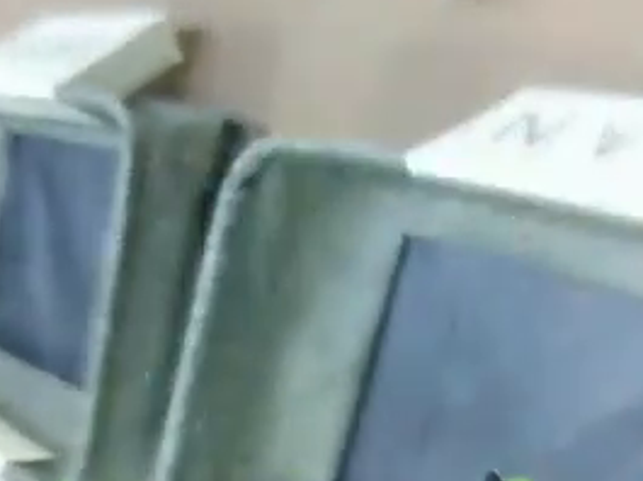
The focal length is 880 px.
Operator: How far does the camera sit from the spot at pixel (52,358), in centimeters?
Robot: 59.0 centimeters or so.
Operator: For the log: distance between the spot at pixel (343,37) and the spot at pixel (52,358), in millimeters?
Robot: It's about 297 millimeters.
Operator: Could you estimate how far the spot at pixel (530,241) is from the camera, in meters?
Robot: About 0.400 meters from the camera.
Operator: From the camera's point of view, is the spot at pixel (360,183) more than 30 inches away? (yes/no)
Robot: No
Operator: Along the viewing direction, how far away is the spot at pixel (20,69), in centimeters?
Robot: I'd say 50.2 centimeters.
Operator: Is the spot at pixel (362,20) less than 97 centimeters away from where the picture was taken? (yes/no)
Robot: Yes
